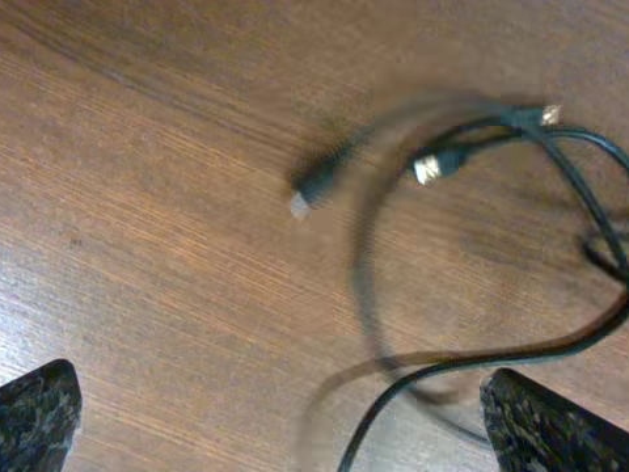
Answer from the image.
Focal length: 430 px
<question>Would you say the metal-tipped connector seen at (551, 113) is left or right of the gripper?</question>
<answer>Confirmed: right.</answer>
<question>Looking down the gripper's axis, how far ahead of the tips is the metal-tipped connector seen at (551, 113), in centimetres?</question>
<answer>Estimated 20 centimetres.</answer>
